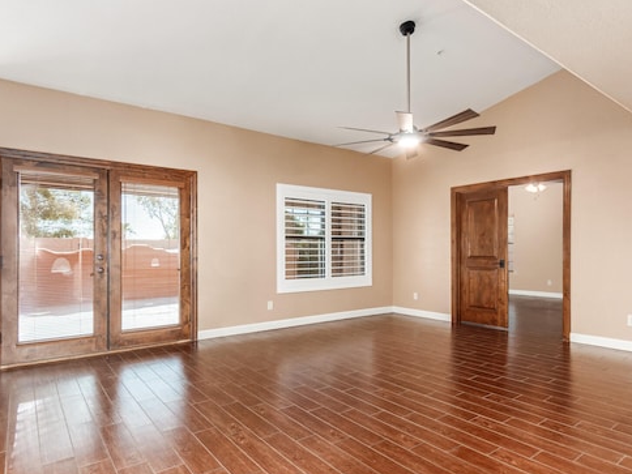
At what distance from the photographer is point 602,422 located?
2.77 meters

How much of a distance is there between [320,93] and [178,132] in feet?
6.23

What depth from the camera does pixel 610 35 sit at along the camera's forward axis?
207 cm

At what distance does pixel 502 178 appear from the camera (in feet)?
19.5

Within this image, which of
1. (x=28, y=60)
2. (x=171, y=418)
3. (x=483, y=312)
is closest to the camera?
(x=171, y=418)

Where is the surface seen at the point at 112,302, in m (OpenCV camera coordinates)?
(-2.41, 0.78, 4.62)

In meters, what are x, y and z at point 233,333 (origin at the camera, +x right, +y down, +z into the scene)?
(-1.17, 1.36, 5.52)

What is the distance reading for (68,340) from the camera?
4.33 metres

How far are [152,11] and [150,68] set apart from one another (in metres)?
0.89

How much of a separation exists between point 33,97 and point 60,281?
1.98 metres

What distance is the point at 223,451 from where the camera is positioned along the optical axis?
2.36m

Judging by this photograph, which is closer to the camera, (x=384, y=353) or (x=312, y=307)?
(x=384, y=353)

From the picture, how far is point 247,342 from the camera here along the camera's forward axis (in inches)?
201

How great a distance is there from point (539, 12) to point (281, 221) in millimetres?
4567

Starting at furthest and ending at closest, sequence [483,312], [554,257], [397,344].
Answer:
[554,257] > [483,312] > [397,344]

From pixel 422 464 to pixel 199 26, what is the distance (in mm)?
3752

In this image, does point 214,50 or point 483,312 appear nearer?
point 214,50

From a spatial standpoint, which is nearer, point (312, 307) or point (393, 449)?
point (393, 449)

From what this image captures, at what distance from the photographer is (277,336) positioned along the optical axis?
5484 mm

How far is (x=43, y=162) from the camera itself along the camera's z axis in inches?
166

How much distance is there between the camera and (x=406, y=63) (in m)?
4.51

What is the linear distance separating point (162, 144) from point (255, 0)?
7.82ft

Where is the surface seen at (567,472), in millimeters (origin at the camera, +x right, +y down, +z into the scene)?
(1357, 1271, 2130)
